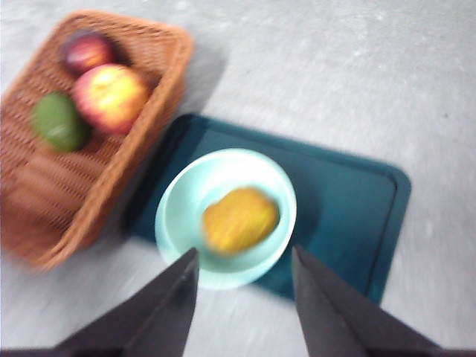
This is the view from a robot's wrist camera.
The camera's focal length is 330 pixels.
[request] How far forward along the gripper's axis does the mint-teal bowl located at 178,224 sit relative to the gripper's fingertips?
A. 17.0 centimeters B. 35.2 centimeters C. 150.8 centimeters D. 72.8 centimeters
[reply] A. 17.0 centimeters
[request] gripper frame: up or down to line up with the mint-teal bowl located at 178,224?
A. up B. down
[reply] B. down
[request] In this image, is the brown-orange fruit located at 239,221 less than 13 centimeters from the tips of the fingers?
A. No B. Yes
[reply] A. No
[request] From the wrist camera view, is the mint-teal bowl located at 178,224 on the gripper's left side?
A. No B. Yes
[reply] B. Yes
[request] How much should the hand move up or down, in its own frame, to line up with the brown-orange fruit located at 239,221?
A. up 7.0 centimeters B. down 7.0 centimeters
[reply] B. down 7.0 centimeters
